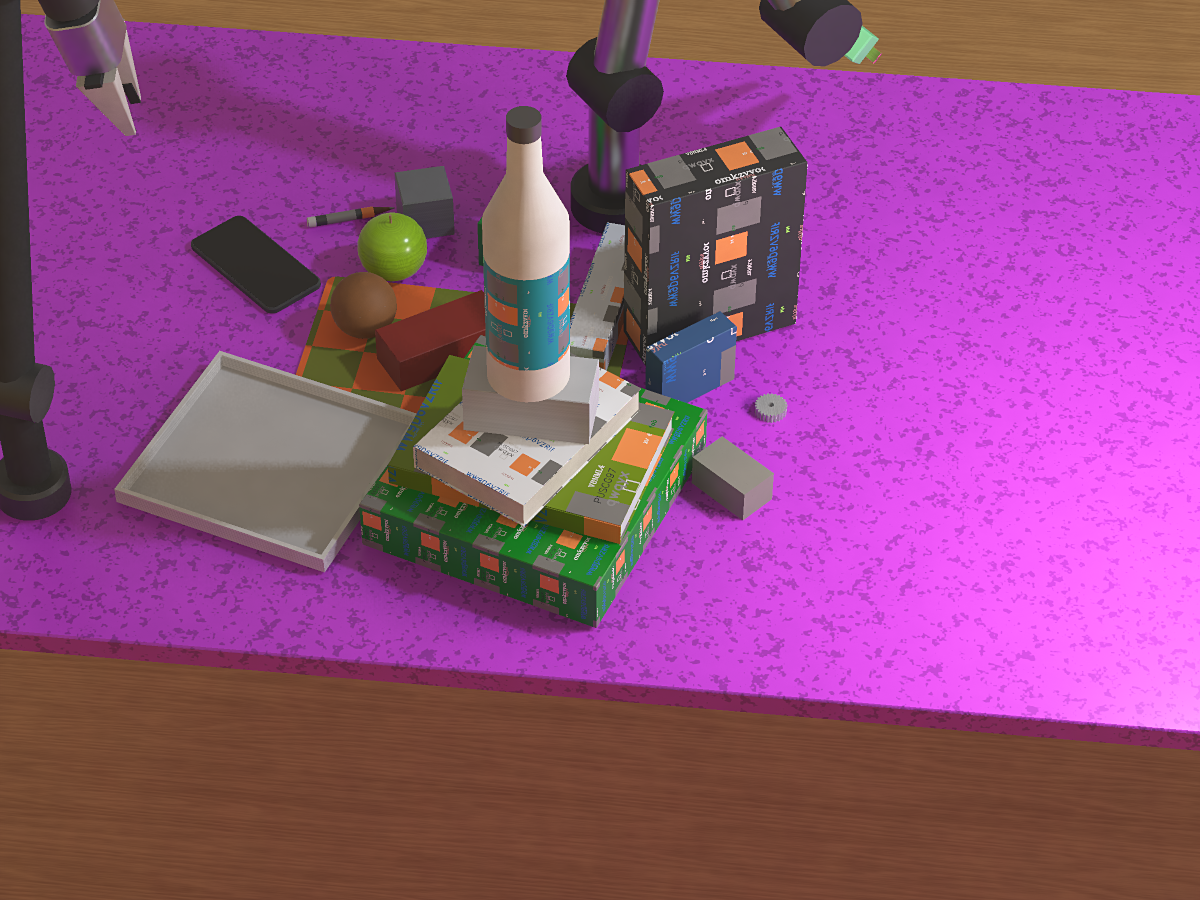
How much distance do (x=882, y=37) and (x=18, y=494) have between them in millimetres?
2159

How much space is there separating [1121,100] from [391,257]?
2.783 ft

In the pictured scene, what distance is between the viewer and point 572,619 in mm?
2656

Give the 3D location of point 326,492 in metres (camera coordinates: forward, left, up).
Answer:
(2.763, 0.261, -0.041)

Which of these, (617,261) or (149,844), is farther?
(149,844)

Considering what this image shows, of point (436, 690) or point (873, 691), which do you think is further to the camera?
point (436, 690)

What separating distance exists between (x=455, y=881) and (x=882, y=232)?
943 millimetres

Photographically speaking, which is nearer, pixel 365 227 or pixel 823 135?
pixel 365 227

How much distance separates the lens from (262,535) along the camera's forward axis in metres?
2.70

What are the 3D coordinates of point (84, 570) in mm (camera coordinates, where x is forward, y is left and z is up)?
(2701, 481, -112)

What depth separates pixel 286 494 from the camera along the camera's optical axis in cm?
276.1

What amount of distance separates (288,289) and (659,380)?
41.4cm

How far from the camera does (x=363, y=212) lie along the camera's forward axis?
9.967 feet

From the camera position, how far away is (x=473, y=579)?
268.1 centimetres

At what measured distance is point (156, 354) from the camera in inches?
114.25

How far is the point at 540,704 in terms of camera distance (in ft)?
11.76

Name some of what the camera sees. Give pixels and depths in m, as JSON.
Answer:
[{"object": "tray", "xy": [266, 460], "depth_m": 2.792}, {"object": "box", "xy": [601, 300], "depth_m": 2.900}]

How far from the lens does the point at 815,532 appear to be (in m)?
2.74
